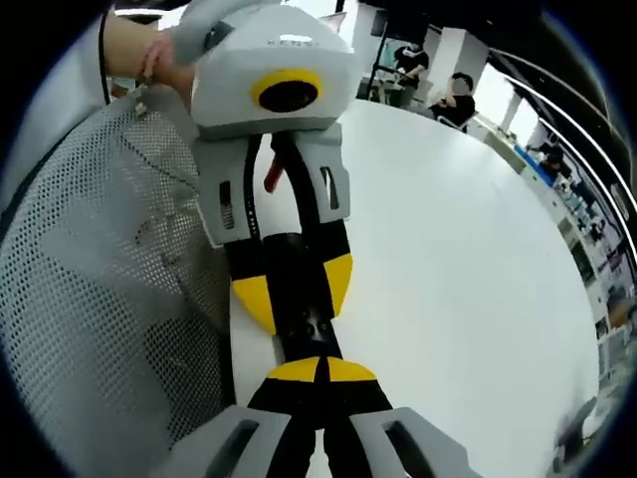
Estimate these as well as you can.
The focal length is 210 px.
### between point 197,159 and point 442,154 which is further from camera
Point 442,154 is further away.

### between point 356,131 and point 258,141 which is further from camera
Point 356,131 is further away.

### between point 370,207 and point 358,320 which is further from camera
Point 370,207 is further away.

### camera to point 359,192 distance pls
Around 252 millimetres.

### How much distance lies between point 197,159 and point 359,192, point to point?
Looks like 198 millimetres.

